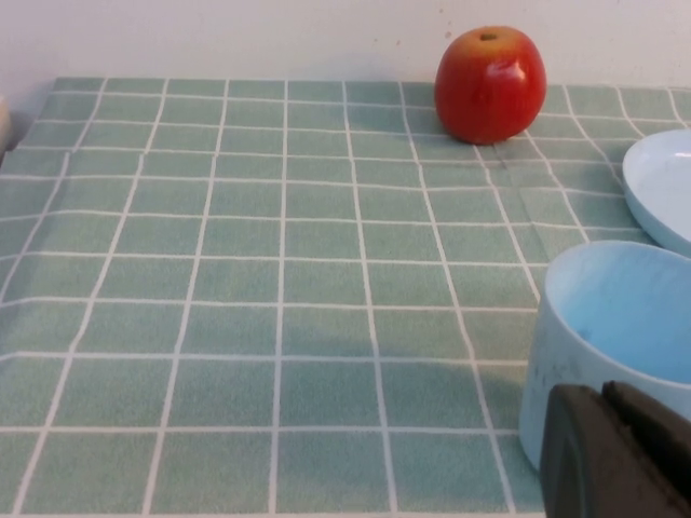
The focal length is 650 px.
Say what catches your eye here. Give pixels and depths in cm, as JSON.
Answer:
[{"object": "cup", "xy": [620, 335], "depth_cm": 31.0}]

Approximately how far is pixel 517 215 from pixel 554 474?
0.37 meters

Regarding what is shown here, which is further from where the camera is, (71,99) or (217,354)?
(71,99)

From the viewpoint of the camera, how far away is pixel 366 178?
0.48 metres

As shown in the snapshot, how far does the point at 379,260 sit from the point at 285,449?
149 mm

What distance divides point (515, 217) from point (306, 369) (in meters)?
0.20

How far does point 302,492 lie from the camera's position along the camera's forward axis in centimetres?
28.5

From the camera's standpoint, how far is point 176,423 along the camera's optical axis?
308mm

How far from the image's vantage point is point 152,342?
34.6cm

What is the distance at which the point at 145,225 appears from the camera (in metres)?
0.42

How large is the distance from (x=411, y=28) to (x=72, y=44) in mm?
295

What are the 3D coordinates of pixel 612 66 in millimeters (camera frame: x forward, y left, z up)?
(623, -249, 188)

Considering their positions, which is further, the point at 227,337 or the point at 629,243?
the point at 227,337

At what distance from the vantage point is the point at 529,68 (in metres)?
0.49

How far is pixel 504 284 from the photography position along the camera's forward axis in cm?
40.1

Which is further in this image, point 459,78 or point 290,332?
point 459,78

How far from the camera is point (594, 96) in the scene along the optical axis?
613 millimetres

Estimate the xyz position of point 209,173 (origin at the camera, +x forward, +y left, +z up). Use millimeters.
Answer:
(479, 100, 67)
